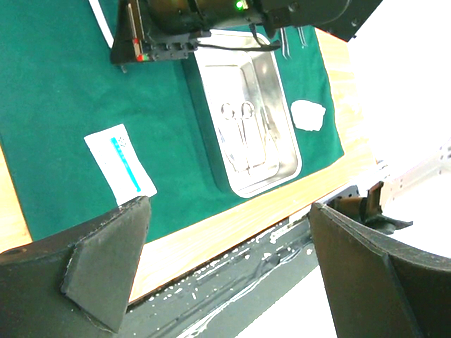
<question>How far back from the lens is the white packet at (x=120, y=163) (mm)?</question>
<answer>322 mm</answer>
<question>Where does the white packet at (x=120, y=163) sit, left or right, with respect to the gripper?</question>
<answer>Left</answer>
